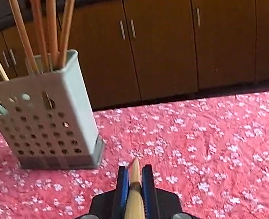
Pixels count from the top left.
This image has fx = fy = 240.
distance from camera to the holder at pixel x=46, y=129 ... 11in.
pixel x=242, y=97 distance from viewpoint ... 15in.
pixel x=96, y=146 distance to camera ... 12in.
